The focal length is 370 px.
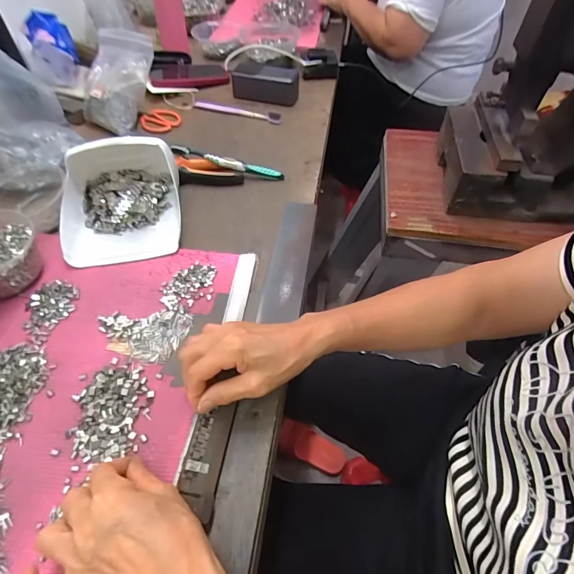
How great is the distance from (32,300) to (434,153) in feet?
2.252

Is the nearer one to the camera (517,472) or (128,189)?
(517,472)

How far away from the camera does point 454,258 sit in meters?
0.617

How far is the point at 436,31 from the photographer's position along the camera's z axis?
90.0cm

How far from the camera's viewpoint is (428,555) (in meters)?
0.384

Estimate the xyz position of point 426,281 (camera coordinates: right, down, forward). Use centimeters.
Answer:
(15.1, -0.6, 40.2)

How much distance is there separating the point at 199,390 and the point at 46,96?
1.915ft

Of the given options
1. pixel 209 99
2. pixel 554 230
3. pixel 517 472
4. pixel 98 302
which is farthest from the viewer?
pixel 209 99

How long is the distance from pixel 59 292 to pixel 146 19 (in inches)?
38.28

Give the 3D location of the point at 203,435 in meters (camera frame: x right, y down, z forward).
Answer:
(-0.076, 0.136, 0.339)

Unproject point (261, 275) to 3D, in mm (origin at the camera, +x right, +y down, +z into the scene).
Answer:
(-32, -14, 482)

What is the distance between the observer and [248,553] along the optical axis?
0.309 m

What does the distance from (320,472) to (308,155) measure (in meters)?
0.780

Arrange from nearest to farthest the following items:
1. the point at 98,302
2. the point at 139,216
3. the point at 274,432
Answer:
the point at 274,432
the point at 98,302
the point at 139,216

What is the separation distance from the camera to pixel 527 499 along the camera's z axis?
265 mm

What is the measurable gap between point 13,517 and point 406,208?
0.616 m

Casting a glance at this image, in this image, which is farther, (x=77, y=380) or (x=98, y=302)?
(x=98, y=302)

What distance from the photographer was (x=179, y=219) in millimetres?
534

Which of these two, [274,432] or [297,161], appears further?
[297,161]

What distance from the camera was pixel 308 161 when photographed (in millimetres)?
635

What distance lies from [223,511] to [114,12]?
3.304 ft

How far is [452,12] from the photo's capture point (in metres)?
0.879

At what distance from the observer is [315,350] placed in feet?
1.122
